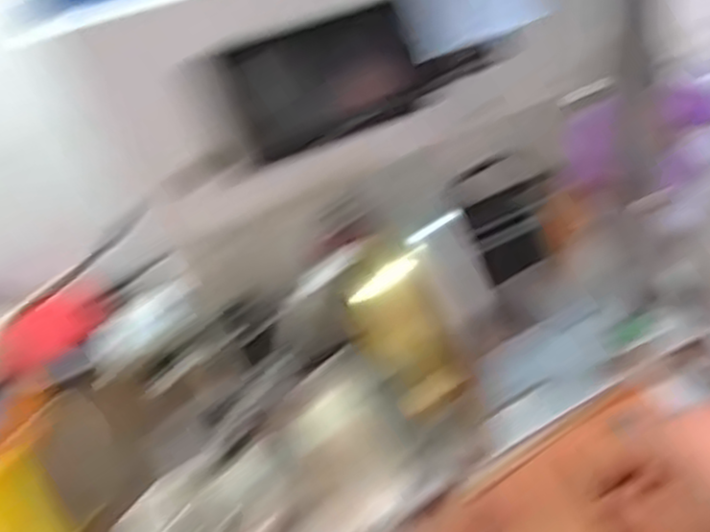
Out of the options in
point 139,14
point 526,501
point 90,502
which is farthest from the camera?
point 90,502

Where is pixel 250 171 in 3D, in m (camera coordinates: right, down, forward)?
(-0.060, -0.060, 0.496)

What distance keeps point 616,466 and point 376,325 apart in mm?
188

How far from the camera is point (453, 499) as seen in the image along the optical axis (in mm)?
534

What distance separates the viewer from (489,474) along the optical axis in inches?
21.17

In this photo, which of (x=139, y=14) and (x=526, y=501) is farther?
(x=526, y=501)

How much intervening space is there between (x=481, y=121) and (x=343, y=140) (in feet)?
0.38

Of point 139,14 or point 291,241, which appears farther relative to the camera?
point 291,241

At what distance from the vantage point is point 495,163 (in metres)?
0.59

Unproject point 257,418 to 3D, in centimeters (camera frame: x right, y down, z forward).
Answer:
(-5.3, 9.0, 48.7)

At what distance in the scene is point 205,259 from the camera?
551 mm

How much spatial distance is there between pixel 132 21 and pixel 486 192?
0.28 meters

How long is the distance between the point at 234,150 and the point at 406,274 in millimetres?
132

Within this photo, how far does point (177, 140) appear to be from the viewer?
466 mm

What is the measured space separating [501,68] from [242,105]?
0.18m

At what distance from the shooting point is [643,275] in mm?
620

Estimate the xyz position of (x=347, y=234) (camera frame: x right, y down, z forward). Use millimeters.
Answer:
(-2, -22, 521)

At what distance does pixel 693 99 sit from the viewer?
0.75 meters

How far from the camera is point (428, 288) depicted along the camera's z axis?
1.459 ft

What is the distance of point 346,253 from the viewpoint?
1.591 ft

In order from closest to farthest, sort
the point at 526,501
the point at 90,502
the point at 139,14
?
the point at 139,14 → the point at 526,501 → the point at 90,502

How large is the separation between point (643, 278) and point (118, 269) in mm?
456
